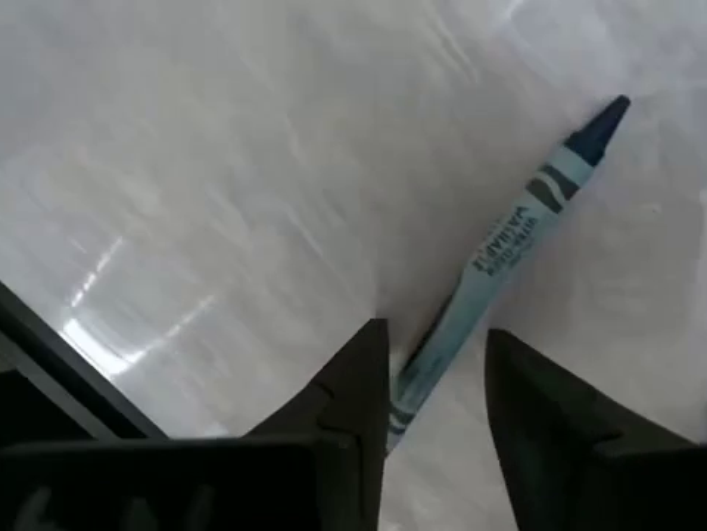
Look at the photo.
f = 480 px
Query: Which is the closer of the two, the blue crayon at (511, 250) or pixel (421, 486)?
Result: Closer: the blue crayon at (511, 250)
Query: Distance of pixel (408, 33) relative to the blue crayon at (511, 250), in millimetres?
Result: Close to 43 millimetres.
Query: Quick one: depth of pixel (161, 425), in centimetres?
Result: That's 12.5 centimetres.
